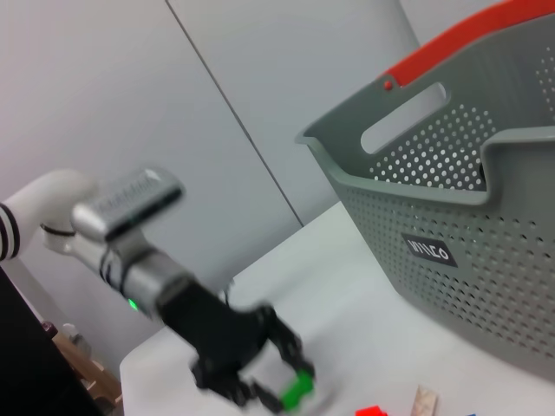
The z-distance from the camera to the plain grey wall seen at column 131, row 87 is 0.80 m.
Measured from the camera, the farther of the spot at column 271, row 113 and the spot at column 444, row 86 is the spot at column 271, row 113.
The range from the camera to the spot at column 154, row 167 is 0.84 m.
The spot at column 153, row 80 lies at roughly 0.81 m from the camera.
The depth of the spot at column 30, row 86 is 0.76 m.
